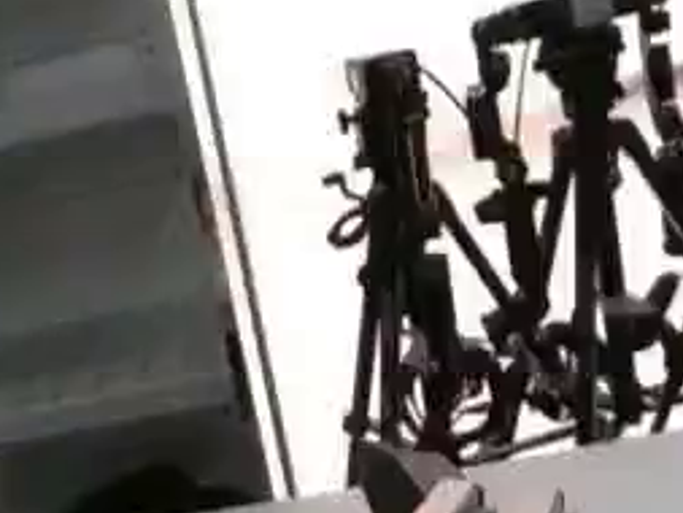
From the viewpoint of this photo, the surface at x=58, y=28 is 53.6 inches away.
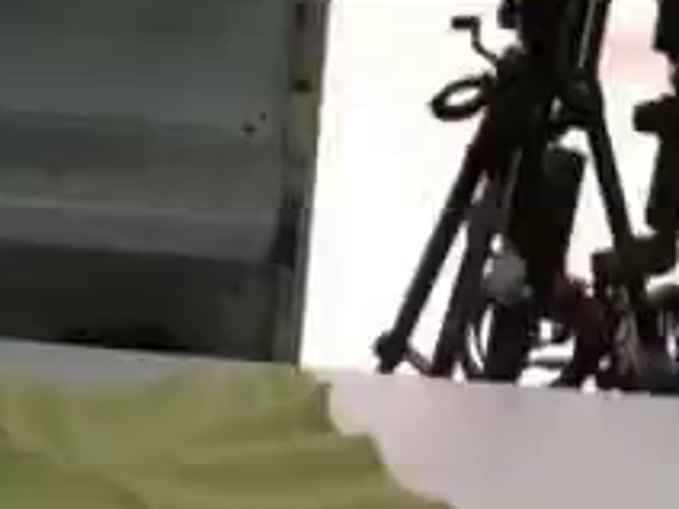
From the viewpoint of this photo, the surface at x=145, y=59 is 50.8 inches away.
